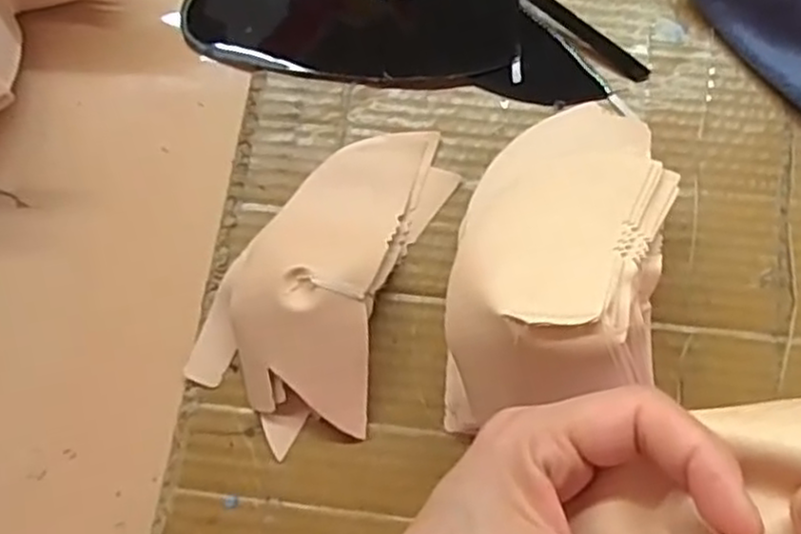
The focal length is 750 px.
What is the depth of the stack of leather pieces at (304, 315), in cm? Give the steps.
Edge pixels: (401, 132), (279, 460)
Actual size ≈ 16.9 cm
Size in pixels = √((401 - 279)² + (460 - 132)²) = 350 px
Distance from the camera = focal length × actual size / size in pixels = 750 × 16.9 / 350 = 36.2 cm
